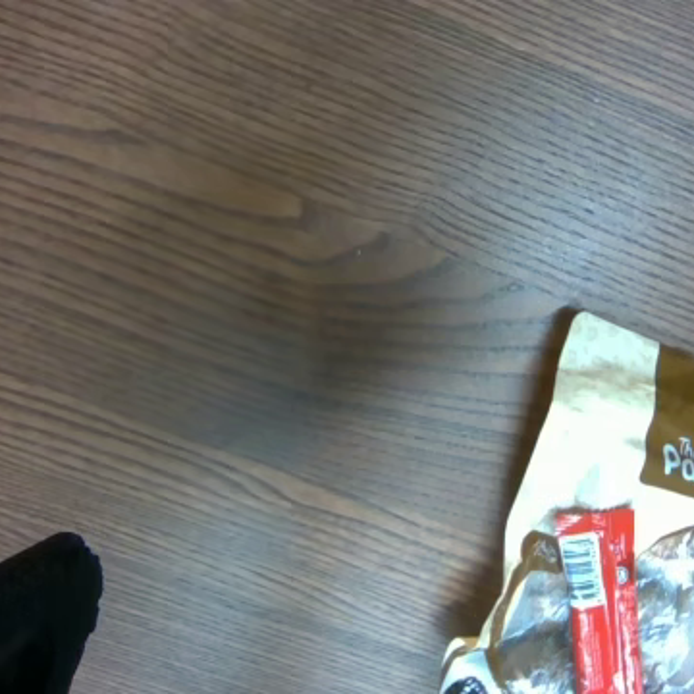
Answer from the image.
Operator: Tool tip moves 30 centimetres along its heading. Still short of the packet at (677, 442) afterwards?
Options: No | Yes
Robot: No
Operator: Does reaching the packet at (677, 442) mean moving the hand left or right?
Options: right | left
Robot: right
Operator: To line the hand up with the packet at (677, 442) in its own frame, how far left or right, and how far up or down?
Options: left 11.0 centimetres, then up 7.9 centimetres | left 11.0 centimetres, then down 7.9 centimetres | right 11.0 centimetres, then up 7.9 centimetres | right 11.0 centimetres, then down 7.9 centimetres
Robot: right 11.0 centimetres, then down 7.9 centimetres
